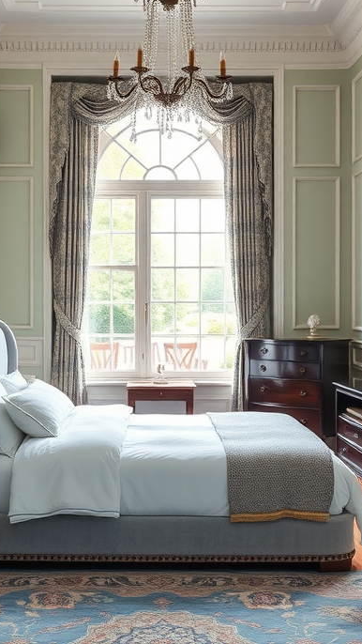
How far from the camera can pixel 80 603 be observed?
307cm

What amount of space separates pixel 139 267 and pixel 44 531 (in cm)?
331

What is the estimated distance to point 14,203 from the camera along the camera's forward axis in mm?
6001

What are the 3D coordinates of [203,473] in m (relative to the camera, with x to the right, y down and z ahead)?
(0.10, 0.69, 3.40)

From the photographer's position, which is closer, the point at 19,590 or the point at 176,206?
the point at 19,590

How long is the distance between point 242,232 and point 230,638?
3876 millimetres

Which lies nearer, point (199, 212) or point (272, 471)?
point (272, 471)

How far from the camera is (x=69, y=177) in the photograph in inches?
237

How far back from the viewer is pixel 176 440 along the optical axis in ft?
12.2

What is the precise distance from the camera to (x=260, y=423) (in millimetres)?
4236

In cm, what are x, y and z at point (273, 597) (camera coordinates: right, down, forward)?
(39, 116, 315)

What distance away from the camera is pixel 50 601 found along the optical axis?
3.09m

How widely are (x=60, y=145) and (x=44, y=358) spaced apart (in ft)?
5.77

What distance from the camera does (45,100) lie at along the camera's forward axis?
5976 mm

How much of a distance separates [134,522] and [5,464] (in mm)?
661

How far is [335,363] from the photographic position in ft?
18.5

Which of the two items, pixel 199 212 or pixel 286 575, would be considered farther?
pixel 199 212

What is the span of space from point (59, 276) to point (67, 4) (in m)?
2.12

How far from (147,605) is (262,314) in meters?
3.41

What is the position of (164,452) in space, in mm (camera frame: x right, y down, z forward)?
(-78, 615, 3484)

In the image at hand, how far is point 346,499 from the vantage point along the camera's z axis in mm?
3446
